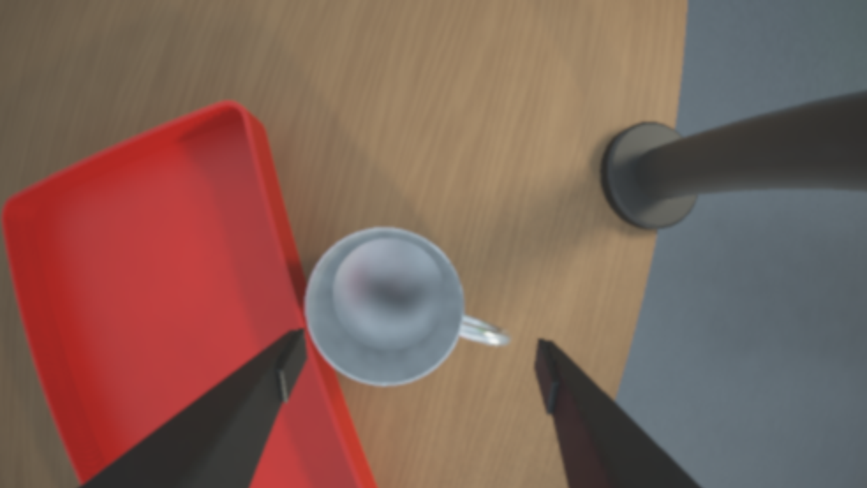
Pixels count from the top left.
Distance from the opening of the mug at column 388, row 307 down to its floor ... 78 mm
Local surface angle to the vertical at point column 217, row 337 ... 90 deg
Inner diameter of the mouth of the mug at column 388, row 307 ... 95 mm
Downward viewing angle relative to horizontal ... 87 deg
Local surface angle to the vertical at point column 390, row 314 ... 90 deg
